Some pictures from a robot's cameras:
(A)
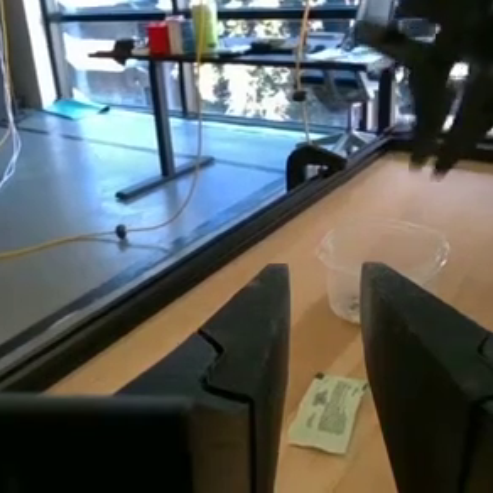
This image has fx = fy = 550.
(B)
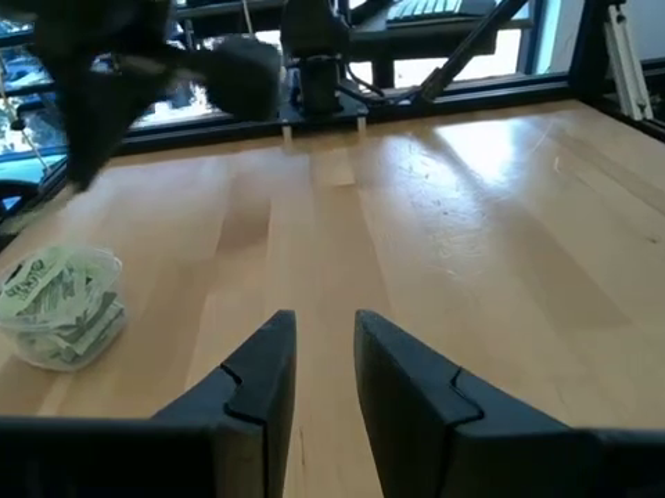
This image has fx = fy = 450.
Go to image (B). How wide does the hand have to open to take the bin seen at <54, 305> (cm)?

8.6cm

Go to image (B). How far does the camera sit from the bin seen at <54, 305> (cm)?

29.4cm

